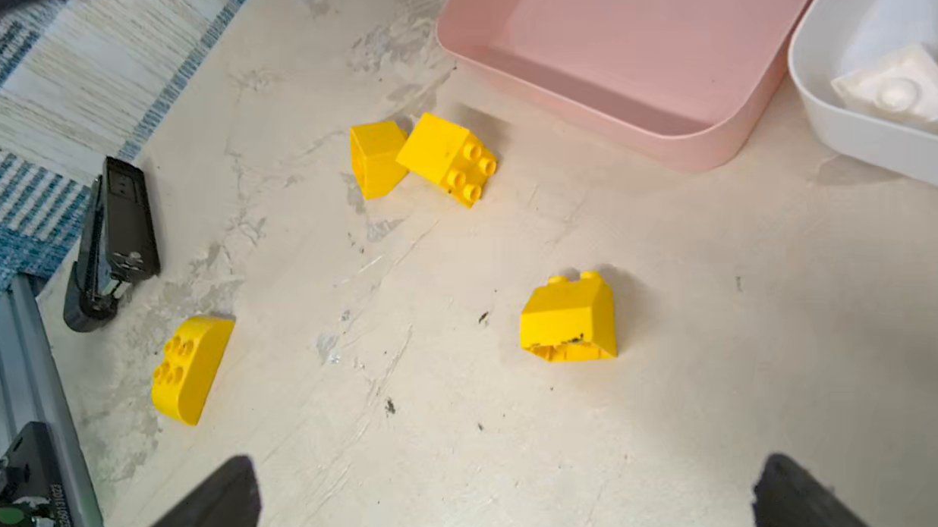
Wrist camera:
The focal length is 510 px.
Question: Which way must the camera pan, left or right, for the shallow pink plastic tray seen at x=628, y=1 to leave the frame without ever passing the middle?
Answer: left

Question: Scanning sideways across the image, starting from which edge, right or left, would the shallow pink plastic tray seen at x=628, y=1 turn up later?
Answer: left

